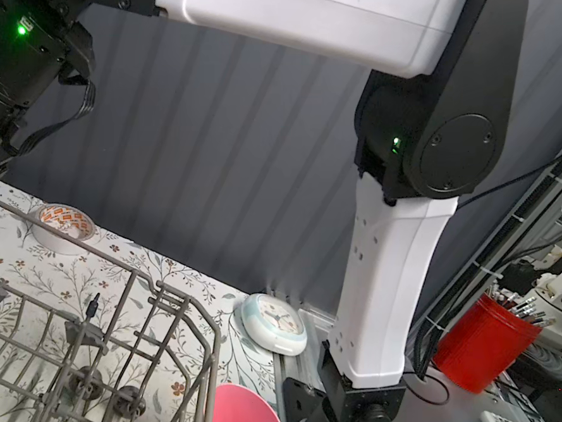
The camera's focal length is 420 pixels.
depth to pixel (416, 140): 33 centimetres.
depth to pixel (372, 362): 44 centimetres.
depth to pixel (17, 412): 35 centimetres.
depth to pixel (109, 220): 71 centimetres.
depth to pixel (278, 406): 56 centimetres.
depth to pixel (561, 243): 80 centimetres.
